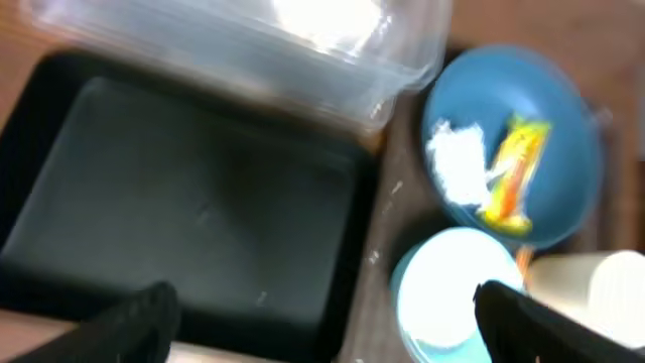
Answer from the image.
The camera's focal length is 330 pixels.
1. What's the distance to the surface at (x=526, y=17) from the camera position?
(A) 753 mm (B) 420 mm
B
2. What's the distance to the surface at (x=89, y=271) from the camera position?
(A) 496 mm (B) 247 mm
B
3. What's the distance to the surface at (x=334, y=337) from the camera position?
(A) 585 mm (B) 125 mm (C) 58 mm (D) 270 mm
D
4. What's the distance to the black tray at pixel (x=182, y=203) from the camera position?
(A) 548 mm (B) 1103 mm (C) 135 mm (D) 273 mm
D
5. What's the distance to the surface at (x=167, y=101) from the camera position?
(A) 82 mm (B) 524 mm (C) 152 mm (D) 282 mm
D
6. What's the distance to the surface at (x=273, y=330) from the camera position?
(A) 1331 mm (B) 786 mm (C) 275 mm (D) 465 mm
C
